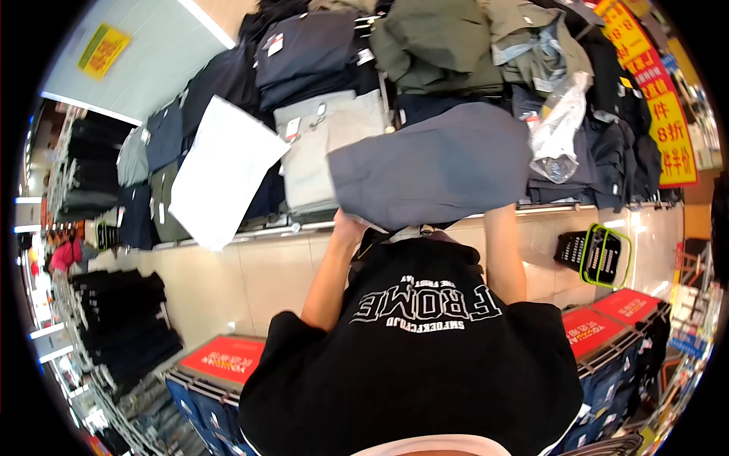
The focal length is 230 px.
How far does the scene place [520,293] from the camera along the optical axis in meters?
0.35

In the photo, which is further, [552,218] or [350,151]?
[552,218]

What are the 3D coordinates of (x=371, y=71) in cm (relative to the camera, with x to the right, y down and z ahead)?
(-0.8, -48.6, 60.2)

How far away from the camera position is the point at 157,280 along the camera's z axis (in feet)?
4.96

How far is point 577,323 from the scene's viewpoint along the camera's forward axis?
977 mm

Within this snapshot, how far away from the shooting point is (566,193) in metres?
0.59

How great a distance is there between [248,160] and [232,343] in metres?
1.42

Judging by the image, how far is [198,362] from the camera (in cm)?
95.6

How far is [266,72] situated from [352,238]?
22.25 inches

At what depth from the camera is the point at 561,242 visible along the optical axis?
3.979 feet

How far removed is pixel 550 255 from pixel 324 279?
5.301 ft

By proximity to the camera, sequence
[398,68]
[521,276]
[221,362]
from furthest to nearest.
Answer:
[221,362], [398,68], [521,276]

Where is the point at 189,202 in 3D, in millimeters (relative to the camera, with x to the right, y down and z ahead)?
(-600, -89, 582)

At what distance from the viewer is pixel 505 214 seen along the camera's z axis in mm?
325

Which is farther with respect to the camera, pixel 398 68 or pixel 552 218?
pixel 552 218

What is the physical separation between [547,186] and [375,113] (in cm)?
56.7

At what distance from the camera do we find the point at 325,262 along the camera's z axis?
407 millimetres

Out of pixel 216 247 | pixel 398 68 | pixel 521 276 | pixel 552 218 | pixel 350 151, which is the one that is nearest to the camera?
pixel 350 151

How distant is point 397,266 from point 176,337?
7.881 feet

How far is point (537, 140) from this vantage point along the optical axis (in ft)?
1.59

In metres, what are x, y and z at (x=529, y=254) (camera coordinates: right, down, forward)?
(1.091, 0.173, 1.372)

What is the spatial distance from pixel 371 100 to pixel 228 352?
1.61 metres
